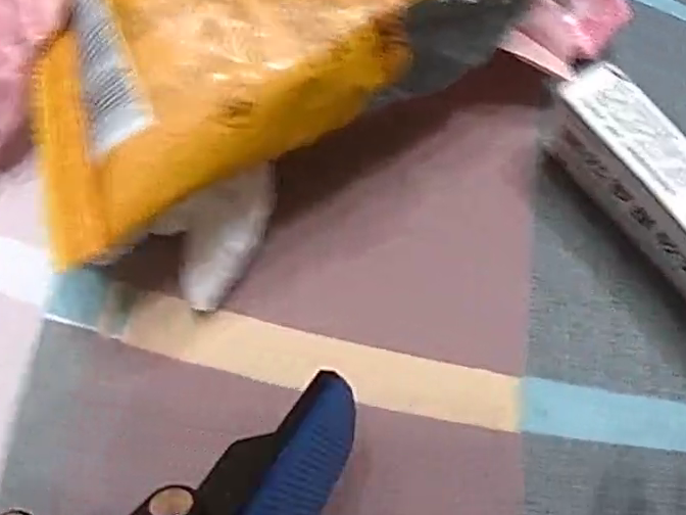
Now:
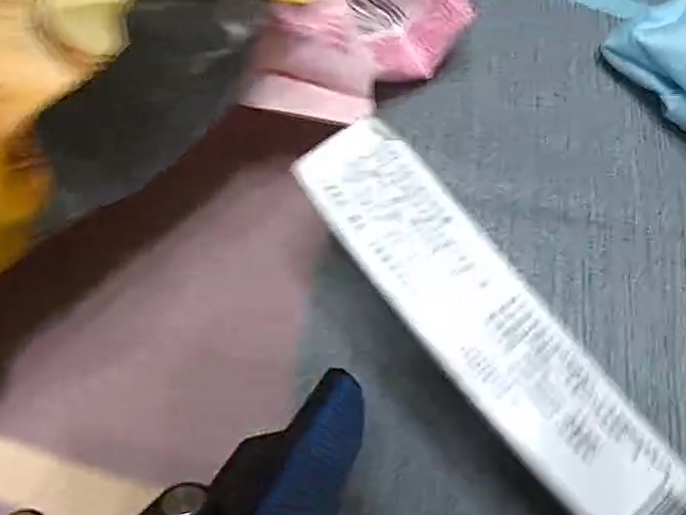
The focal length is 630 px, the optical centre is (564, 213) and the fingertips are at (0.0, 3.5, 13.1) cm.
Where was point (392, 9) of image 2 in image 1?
[565, 2]
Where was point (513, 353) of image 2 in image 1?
out of view
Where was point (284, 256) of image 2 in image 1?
[506, 178]
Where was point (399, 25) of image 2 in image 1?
[570, 15]
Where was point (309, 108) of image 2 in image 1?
[540, 60]
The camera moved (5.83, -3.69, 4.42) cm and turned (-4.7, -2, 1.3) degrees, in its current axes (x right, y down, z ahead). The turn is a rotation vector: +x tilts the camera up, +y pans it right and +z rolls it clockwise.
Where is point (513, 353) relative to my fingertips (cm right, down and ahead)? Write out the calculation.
Match in image 1: out of view, so can't triangulate
Depth ~ 11.5 cm
Right of the camera = (x - centre x) * depth / focal length = (513 - 564) * 11.5 / 630 = -0.9 cm
Down from the camera = (y - centre y) * depth / focal length = (353 - 213) * 11.5 / 630 = 2.6 cm
From the fingertips = (right, down, depth) - fingertips = (-0.9, 2.6, 11.5) - (0.0, 3.5, 13.1) = (-0.9, -0.9, -1.6) cm
Between the fingers? maybe
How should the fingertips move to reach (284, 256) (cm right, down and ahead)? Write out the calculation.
Match in image 1: (506, 178)
Lens distortion: too large to triangulate
Depth ~ 14.5 cm
Right of the camera ~ -6.9 cm
Down from the camera ~ 1.1 cm
From the fingertips = (right, down, depth) - fingertips = (-6.9, 1.1, 14.5) - (0.0, 3.5, 13.1) = (-6.9, -2.4, 1.4) cm
Between the fingers? no
